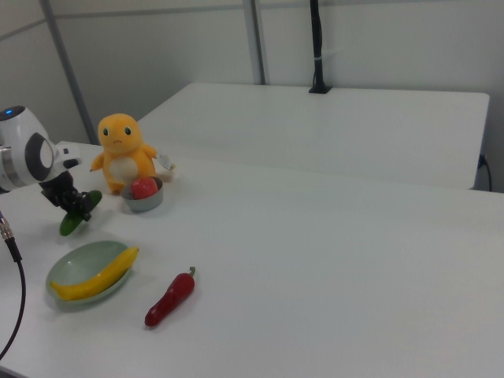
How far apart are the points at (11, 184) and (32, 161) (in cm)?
7.0
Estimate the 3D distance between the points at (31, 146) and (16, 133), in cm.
4.3
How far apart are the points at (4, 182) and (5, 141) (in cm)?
8.6
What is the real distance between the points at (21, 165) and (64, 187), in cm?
19.5
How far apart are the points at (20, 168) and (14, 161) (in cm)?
1.9
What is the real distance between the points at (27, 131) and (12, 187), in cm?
12.5
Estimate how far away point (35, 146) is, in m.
1.006
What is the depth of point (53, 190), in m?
1.162
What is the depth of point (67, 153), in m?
1.139
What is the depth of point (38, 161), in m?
1.001
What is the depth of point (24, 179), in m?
1.001
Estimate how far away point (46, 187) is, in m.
1.154
